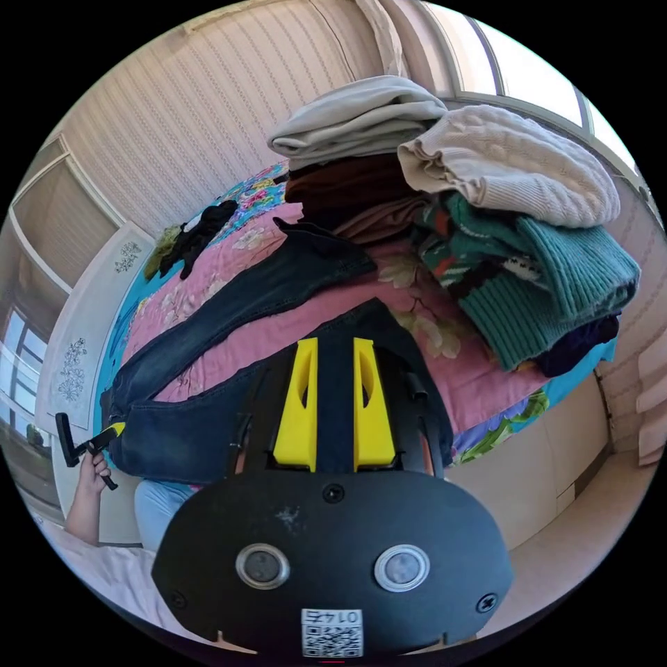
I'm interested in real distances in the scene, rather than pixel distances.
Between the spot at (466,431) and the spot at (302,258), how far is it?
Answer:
0.420 m
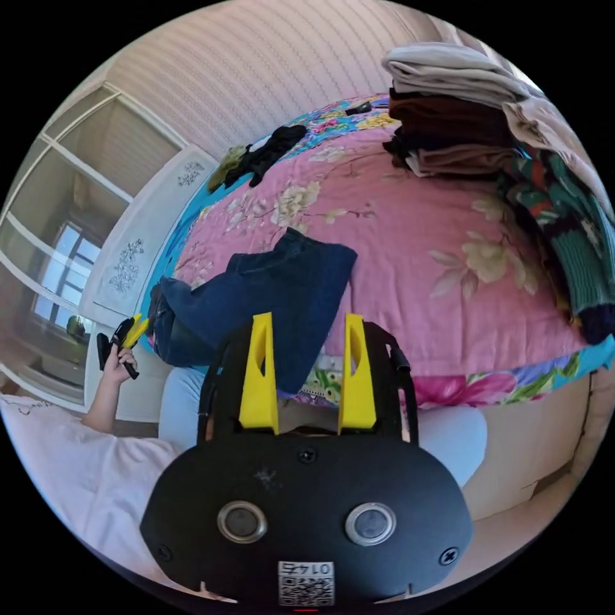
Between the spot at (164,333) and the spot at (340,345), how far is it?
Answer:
0.616 m
